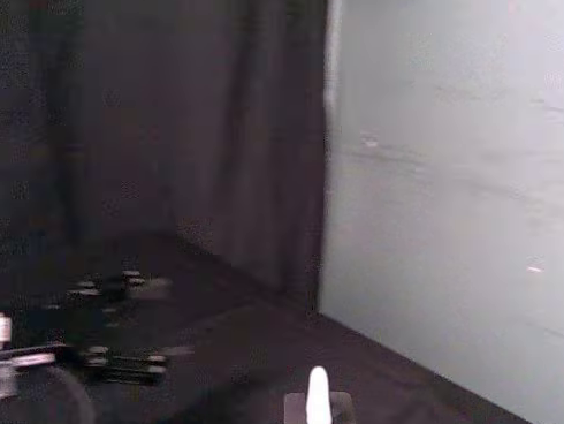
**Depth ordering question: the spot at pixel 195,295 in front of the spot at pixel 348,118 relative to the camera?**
Yes.

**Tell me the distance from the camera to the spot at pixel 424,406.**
The spot at pixel 424,406 sits 44.5 cm from the camera.

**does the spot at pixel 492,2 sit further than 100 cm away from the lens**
No.

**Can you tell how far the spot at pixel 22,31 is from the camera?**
The distance from the camera to the spot at pixel 22,31 is 64.7 cm.

